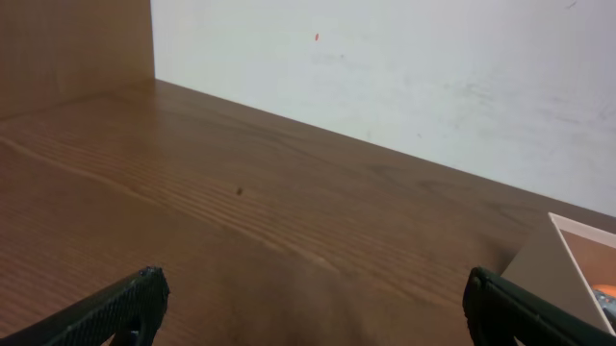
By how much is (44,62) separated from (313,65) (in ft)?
1.408

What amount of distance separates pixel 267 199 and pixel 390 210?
0.568ft

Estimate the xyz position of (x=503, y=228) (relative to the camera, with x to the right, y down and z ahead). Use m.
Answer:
(0.284, 0.080, 0.455)

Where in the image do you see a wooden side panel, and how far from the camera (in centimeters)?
[71,43], 50.4 centimeters

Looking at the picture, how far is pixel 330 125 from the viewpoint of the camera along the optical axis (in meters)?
0.627

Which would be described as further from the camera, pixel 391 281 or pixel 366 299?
pixel 391 281

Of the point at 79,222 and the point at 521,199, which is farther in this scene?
the point at 521,199

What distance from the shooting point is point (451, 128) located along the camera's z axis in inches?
22.12

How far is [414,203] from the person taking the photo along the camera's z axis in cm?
46.7

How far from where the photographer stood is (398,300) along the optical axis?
0.310 m

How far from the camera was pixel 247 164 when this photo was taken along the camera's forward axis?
18.72 inches

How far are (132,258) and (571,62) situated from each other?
63.9 cm

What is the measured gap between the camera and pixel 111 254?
0.293m

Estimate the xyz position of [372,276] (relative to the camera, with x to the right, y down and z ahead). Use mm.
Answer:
(67, 109, 331)

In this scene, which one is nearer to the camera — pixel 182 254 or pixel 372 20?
pixel 182 254

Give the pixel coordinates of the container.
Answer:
(577, 255)

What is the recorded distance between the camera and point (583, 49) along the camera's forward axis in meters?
0.456

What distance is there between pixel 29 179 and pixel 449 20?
2.006ft

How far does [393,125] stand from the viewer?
1.936 feet
